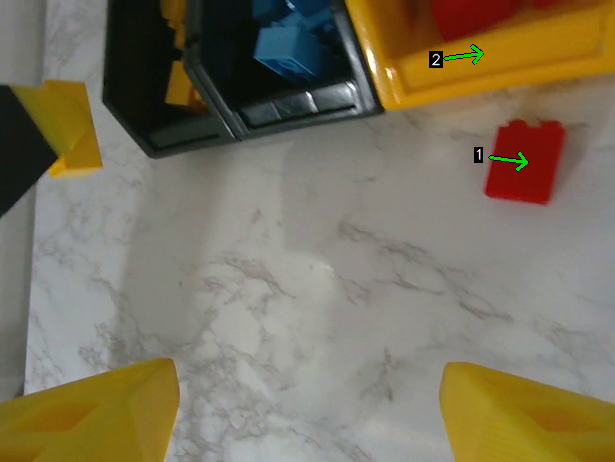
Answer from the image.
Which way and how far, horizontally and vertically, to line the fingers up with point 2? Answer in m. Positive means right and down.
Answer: [0.084, -0.076]
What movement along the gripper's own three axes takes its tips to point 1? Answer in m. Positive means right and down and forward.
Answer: [0.112, -0.024, 0.125]
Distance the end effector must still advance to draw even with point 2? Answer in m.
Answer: 0.139
